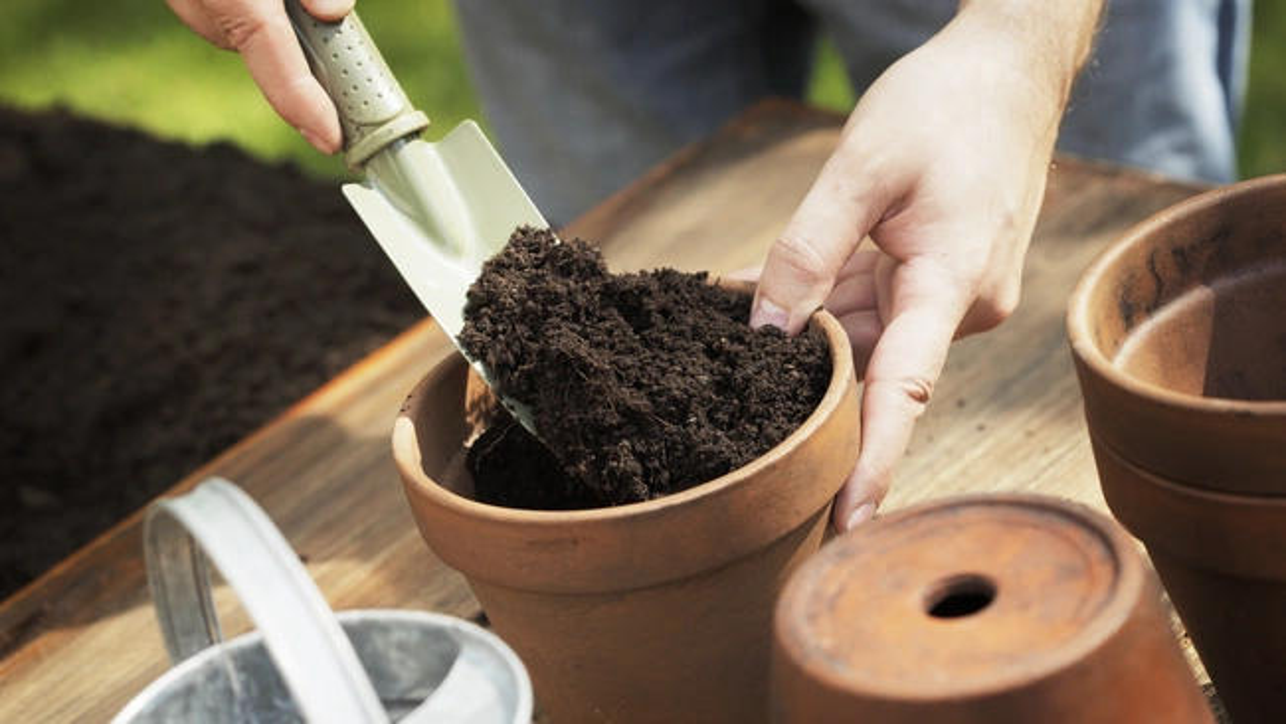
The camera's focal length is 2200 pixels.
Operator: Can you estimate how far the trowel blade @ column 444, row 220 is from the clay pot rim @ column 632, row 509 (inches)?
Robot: ~7.4 inches
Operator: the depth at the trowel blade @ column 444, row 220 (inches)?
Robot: ~31.0 inches
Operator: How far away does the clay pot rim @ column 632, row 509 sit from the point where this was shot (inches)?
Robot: ~25.1 inches
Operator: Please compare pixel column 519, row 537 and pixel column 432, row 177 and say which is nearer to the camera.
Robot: pixel column 519, row 537
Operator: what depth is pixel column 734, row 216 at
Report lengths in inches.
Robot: ~41.2 inches
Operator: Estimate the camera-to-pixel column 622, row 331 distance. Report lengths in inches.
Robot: ~28.6 inches
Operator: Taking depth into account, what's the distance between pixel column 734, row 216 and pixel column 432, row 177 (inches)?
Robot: ~11.0 inches
